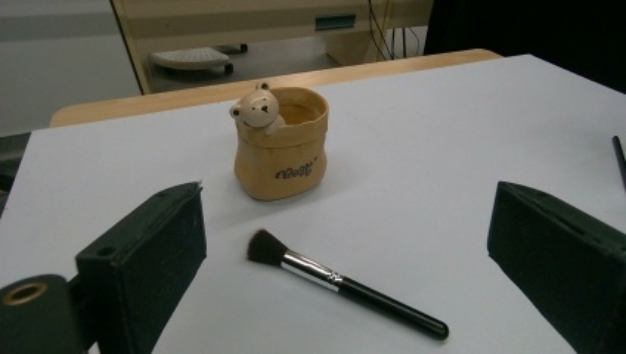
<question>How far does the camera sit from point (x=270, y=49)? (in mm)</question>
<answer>2194 millimeters</answer>
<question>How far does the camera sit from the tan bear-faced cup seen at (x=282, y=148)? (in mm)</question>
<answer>250 millimeters</answer>
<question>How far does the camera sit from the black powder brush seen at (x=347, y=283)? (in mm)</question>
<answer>218 millimeters</answer>
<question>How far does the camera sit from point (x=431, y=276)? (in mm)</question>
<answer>236 millimeters</answer>
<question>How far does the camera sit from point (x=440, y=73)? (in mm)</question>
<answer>531 millimeters</answer>
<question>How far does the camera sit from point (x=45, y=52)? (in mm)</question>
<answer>1107 millimeters</answer>
